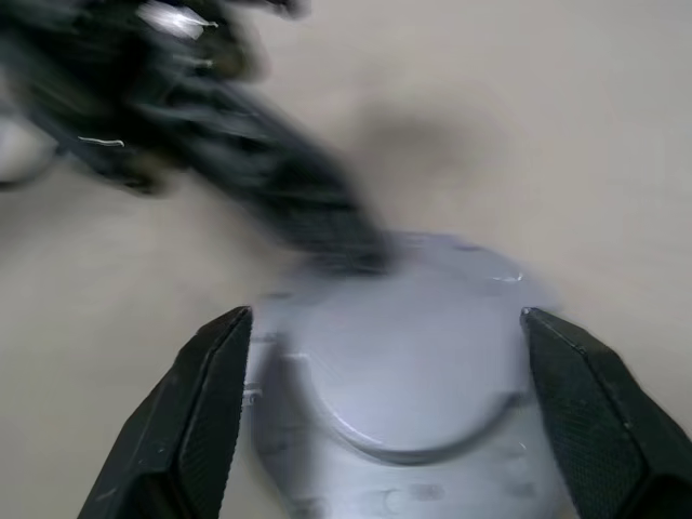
Operator: distance point (475, 250) and the lid near (412, 368)
a. 4 cm
b. 1 cm
c. 2 cm
d. 7 cm
Robot: a.
Operator: which is deeper point (475, 250) or point (411, 409)
a. point (475, 250)
b. point (411, 409)
Robot: a.
Operator: Give the depth of point (481, 267) relative to the camera.
a. 3 cm
b. 6 cm
c. 12 cm
d. 2 cm
Robot: c.
Operator: How much distance separates the camera from the lid near (412, 368)?
a. 10 cm
b. 14 cm
Robot: a.
Operator: What's the range from the camera to point (526, 416)?
a. 13 cm
b. 6 cm
c. 4 cm
d. 9 cm
Robot: d.
Operator: how far apart point (258, 431) and point (526, 416)
a. 11 cm
b. 2 cm
c. 3 cm
d. 6 cm
Robot: d.
